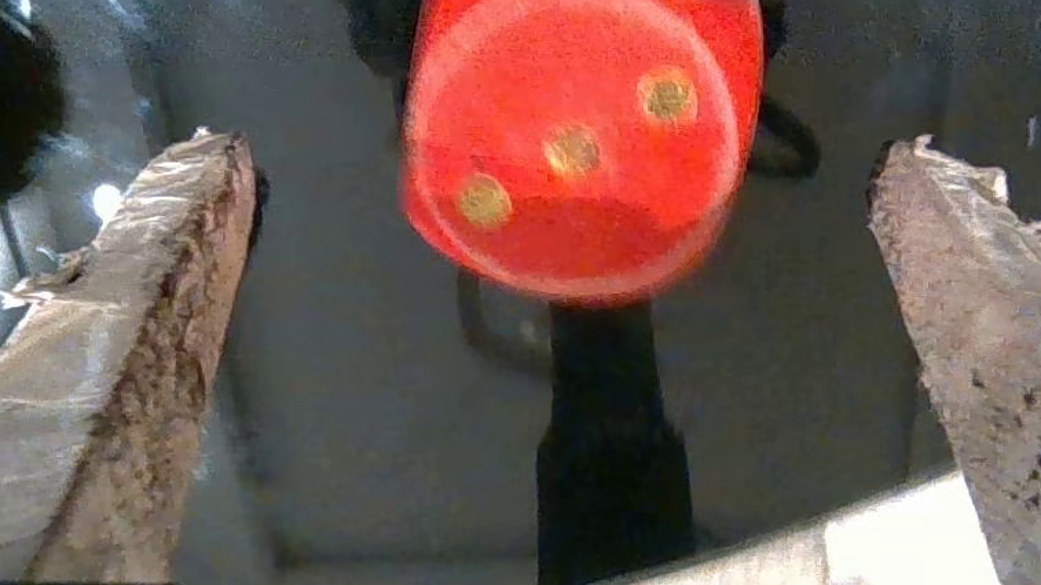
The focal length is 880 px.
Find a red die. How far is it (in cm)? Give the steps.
Position in the image: (590, 36)
Endpoints: (411, 85), (750, 145)
Size in the image = sqrt((750 - 411)^2 + (145 - 85)^2) = 344 px
Real size ≈ 5.2 cm
Depth = focal length * real size / size in the image = 880 * 5.2 / 344 = 13.3 cm
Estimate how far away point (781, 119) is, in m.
0.173
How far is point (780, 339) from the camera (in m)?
0.188
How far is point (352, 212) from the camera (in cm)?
18.4
